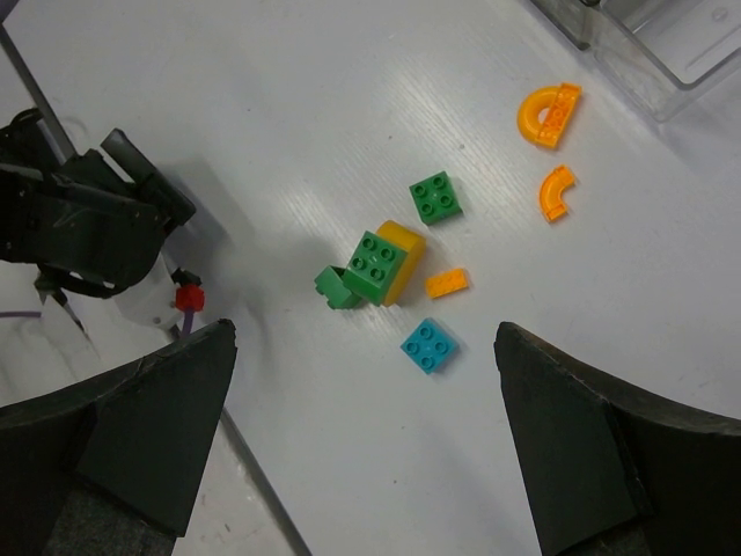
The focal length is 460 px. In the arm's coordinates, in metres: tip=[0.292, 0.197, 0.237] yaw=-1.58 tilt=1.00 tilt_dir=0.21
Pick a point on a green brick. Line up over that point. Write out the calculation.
Green brick: at (374, 265)
Where the gripper would land: (469, 323)
Offset right in the picture ≈ -0.059 m
Offset up in the picture ≈ 0.042 m
Picture right, in the arm's axes = (cos(yaw), sin(yaw)) = (cos(-1.58), sin(-1.58)) = (-0.009, -1.000)
Picture up, in the arm's axes = (-sin(yaw), cos(yaw)) = (1.000, -0.009)
Move = offset right · picture right + offset up · picture up = -0.059 · (-0.009, -1.000) + 0.042 · (1.000, -0.009) = (0.043, 0.059) m
New position = tip + move = (0.292, 0.197) + (0.043, 0.059) = (0.335, 0.256) m
Length of the move = √(0.043² + 0.059²) = 0.073 m
Lined up already (within 0.02 m)? 0.073 ≥ 0.02, so no
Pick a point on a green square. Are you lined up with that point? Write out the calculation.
Green square: at (433, 196)
Where the gripper would land: (469, 323)
Offset right in the picture ≈ -0.023 m
Offset up in the picture ≈ 0.100 m
Picture right, in the arm's axes = (cos(yaw), sin(yaw)) = (cos(-1.58), sin(-1.58)) = (-0.009, -1.000)
Picture up, in the arm's axes = (-sin(yaw), cos(yaw)) = (1.000, -0.009)
Move = offset right · picture right + offset up · picture up = -0.023 · (-0.009, -1.000) + 0.100 · (1.000, -0.009) = (0.100, 0.022) m
New position = tip + move = (0.292, 0.197) + (0.100, 0.022) = (0.392, 0.219) m
Length of the move = √(0.100² + 0.022²) = 0.102 m
Lined up (within 0.02 m)? 0.102 ≥ 0.02, so no
